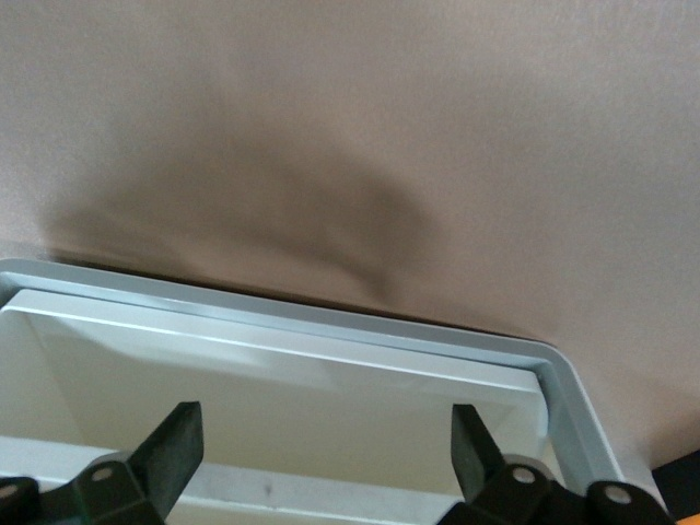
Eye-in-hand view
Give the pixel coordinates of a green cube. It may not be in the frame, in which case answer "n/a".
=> n/a
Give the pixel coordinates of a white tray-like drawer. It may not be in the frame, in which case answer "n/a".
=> column 328, row 351
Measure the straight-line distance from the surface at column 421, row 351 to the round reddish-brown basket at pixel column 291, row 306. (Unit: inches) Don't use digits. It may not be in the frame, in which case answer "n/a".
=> n/a
